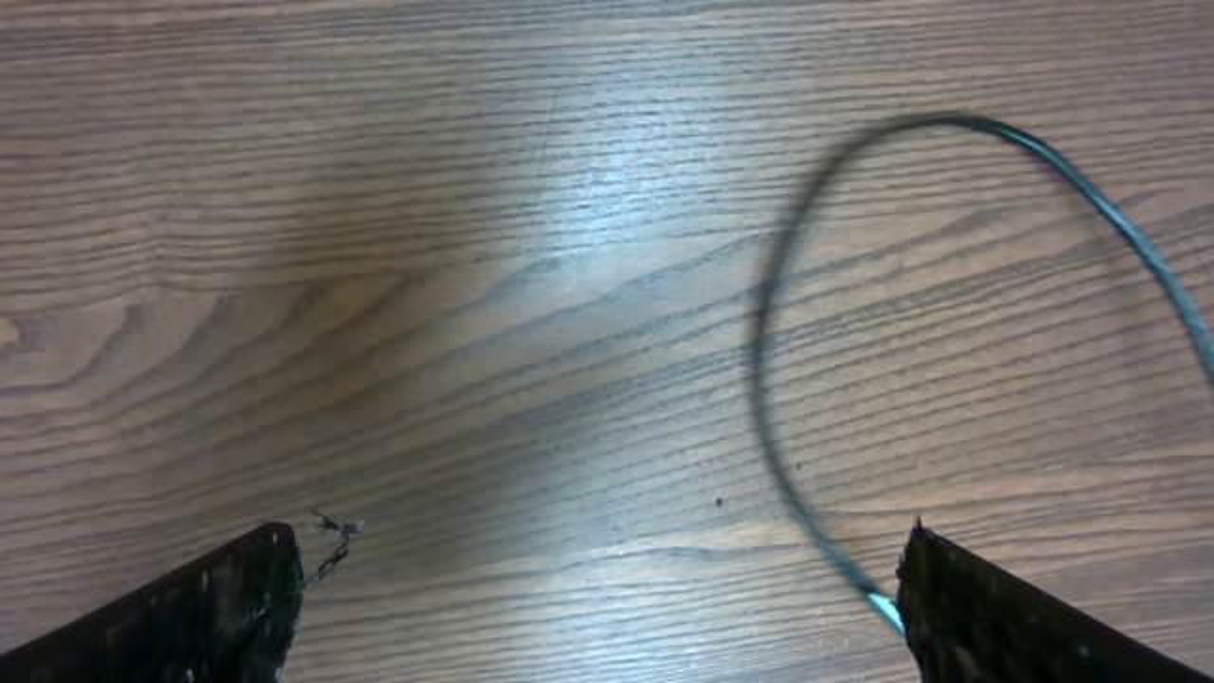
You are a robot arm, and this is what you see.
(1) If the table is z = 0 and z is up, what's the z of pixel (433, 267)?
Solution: 0.0 centimetres.
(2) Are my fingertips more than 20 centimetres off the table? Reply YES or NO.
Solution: NO.
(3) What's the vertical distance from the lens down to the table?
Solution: 23.4 centimetres.
